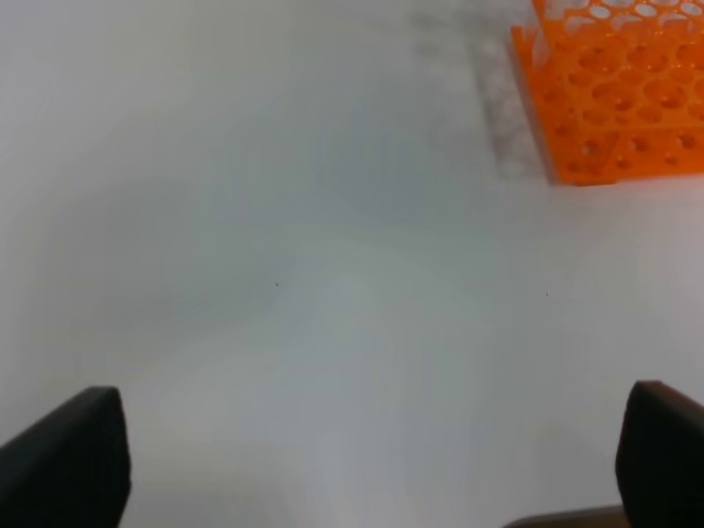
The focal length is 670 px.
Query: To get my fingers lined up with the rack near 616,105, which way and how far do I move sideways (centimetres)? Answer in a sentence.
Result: The left/right displacement of the rack near 616,105 relative to the tool tip is 18.2 centimetres right.
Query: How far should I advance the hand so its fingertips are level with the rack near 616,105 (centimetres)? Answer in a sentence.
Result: Along the gripper's pointing direction, the rack near 616,105 lies ahead of the fingertips by 38.2 centimetres.
